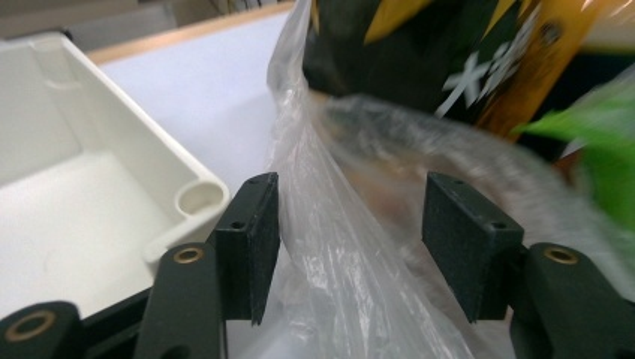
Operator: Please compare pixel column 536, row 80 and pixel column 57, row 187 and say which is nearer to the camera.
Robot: Pixel column 536, row 80 is in front.
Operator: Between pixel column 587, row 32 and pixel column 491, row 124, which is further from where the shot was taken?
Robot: Pixel column 491, row 124.
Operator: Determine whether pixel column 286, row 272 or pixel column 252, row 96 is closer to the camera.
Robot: Pixel column 286, row 272 is closer to the camera.
